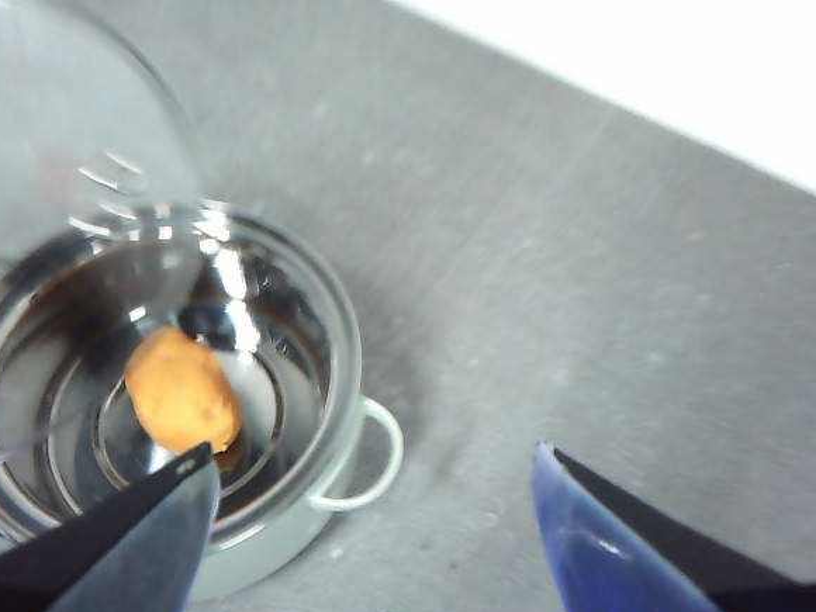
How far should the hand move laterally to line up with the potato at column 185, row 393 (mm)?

Should be 120 mm to the left.

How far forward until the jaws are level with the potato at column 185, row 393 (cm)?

Approximately 24 cm.

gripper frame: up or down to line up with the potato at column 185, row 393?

It's down in the gripper's frame.

